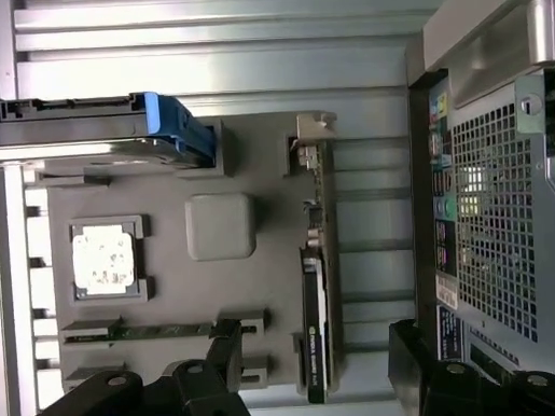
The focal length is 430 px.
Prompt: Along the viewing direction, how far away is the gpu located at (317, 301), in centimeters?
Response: Approximately 25.0 centimeters.

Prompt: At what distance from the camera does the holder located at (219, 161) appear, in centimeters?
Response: About 28.6 centimeters from the camera.

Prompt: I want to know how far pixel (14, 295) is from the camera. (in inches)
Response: That's 13.3 inches.

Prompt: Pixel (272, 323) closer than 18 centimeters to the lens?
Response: No.

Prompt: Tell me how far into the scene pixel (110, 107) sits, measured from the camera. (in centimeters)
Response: It's 17.4 centimeters away.

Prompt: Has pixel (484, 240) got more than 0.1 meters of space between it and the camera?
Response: Yes.

